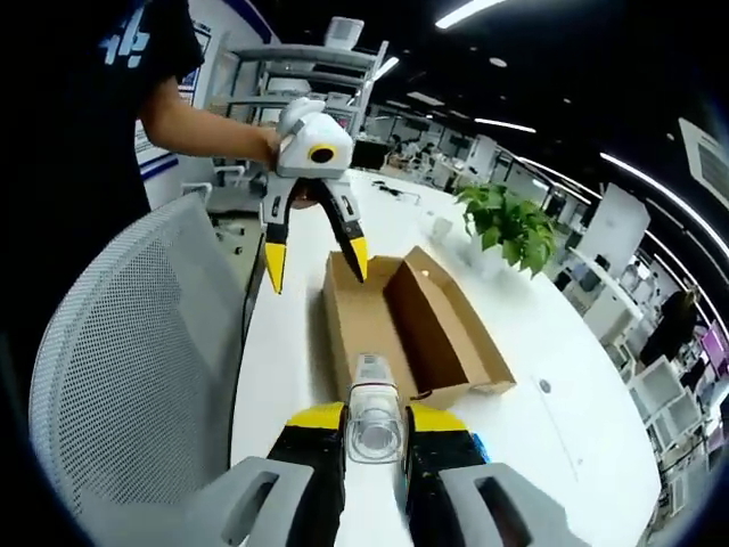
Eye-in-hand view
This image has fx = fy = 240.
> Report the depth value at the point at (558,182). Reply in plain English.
The point at (558,182) lies at roughly 4.256 metres from the camera.
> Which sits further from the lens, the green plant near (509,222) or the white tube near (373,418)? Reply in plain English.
From the camera's viewpoint, the farther of the white tube near (373,418) and the green plant near (509,222) is the green plant.
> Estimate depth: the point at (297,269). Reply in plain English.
The point at (297,269) has a depth from the camera of 0.509 metres.
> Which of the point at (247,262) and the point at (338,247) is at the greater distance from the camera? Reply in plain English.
Given the point at (247,262) and the point at (338,247), the farther one from the lens is the point at (247,262).
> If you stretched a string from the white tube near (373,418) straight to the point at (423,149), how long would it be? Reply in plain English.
The real-world distance between the white tube near (373,418) and the point at (423,149) is approximately 6.687 metres.
